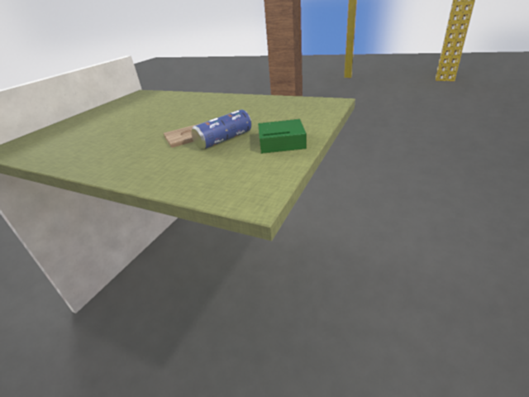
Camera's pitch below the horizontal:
34°
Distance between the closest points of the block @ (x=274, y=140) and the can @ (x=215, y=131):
28 mm
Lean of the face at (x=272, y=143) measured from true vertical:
0°
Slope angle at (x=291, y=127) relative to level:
1°
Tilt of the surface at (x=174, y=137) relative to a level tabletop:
1°
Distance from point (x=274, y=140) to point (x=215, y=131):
132 mm
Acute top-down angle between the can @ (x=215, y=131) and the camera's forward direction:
53°
